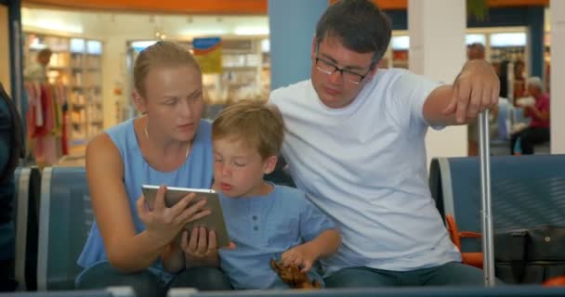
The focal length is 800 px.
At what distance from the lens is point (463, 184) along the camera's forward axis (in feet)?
9.68

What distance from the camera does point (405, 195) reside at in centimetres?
236

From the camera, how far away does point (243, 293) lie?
48.1 inches

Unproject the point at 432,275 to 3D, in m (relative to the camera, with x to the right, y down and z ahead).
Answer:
(0.44, 0.37, 2.32)

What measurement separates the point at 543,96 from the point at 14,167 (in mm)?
10536

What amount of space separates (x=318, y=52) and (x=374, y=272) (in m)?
0.66

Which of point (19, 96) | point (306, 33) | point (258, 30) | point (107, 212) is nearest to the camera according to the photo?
point (107, 212)

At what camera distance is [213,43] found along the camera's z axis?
9.02 meters

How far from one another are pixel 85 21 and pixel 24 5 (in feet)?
11.8

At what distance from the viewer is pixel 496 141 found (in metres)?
12.8

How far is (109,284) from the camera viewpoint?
2.20 metres

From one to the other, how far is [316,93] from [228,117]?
0.31 m

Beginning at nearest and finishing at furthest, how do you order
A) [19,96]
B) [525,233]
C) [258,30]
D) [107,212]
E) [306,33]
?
[107,212]
[525,233]
[306,33]
[19,96]
[258,30]

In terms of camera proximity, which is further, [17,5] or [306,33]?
[17,5]

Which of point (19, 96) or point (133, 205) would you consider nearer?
point (133, 205)

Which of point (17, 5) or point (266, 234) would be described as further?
point (17, 5)

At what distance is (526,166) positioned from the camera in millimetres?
3000

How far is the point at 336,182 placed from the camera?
235cm

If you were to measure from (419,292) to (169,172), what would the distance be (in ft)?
4.05

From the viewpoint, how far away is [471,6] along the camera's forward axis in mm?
7551

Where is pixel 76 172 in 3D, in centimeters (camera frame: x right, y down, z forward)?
(-74, 8, 285)

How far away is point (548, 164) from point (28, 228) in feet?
6.28

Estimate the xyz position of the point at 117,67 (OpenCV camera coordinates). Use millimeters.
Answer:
(-4027, -1985, 19469)
